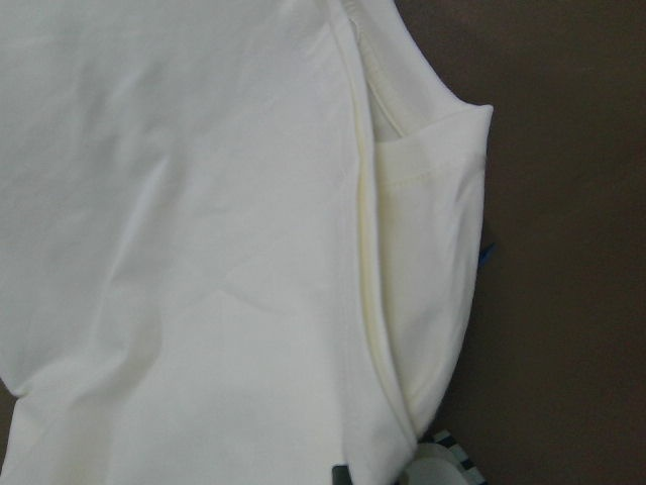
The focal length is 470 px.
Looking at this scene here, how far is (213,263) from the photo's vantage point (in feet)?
0.90

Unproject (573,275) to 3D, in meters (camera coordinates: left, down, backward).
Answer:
(-0.140, 0.019, -0.262)

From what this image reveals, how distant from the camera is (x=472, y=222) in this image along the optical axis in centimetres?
22.2

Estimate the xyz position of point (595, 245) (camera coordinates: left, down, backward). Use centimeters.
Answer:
(-15.0, 0.2, -25.8)

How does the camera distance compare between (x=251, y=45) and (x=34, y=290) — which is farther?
(x=34, y=290)

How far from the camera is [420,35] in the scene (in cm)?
24.5

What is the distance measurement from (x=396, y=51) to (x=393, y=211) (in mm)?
87

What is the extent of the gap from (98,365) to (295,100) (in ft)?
0.65

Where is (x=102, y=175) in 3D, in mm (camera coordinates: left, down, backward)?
(130, -39, -274)

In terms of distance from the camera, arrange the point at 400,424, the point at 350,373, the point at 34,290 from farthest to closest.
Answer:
the point at 34,290 > the point at 350,373 > the point at 400,424

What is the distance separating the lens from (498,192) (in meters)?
0.26

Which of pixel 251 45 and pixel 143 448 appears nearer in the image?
pixel 251 45

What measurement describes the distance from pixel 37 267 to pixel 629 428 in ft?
1.23

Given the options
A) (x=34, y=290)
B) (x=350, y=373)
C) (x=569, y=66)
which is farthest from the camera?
(x=34, y=290)

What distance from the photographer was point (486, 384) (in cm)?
28.0

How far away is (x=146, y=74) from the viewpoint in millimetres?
260

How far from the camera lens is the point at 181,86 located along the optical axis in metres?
0.26

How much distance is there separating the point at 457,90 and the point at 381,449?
183 mm

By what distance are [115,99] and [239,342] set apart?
0.15 m

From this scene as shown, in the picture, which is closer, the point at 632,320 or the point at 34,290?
the point at 632,320

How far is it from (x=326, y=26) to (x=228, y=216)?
4.59 inches

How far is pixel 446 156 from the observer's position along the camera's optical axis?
0.23m

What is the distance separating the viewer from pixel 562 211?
256mm
